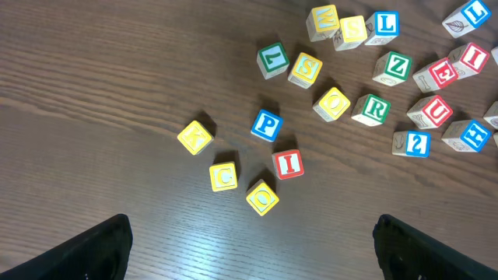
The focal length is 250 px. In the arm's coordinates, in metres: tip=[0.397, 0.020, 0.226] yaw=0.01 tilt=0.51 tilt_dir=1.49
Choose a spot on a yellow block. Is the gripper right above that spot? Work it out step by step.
Yellow block: at (222, 171)
Where the gripper would land: (240, 175)
Offset right in the picture ≈ -0.022 m
Offset up in the picture ≈ 0.008 m
Picture right, in the arm's axes = (cos(yaw), sin(yaw)) = (cos(0.01), sin(0.01)) = (1.000, 0.010)
Picture up, in the arm's axes = (-sin(yaw), cos(yaw)) = (-0.010, 1.000)
Move = offset right * picture right + offset up * picture up = -0.022 * (1.000, 0.010) + 0.008 * (-0.010, 1.000) = (-0.022, 0.008) m
New position = tip + move = (0.397, 0.020) + (-0.022, 0.008) = (0.375, 0.028) m
Length of the move = sqrt((-0.022)^2 + 0.008^2) = 0.023 m
Lined up (within 0.02 m)? 0.023 >= 0.02, so no
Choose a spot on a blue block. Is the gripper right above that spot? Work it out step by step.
Blue block: at (268, 123)
Where the gripper would land: (240, 175)
Offset right in the picture ≈ 0.032 m
Offset up in the picture ≈ 0.065 m
Picture right, in the arm's axes = (cos(yaw), sin(yaw)) = (cos(0.01), sin(0.01)) = (1.000, 0.010)
Picture up, in the arm's axes = (-sin(yaw), cos(yaw)) = (-0.010, 1.000)
Move = offset right * picture right + offset up * picture up = 0.032 * (1.000, 0.010) + 0.065 * (-0.010, 1.000) = (0.031, 0.065) m
New position = tip + move = (0.397, 0.020) + (0.031, 0.065) = (0.428, 0.085) m
Length of the move = sqrt(0.031^2 + 0.065^2) = 0.072 m
Lined up (within 0.02 m)? 0.072 >= 0.02, so no
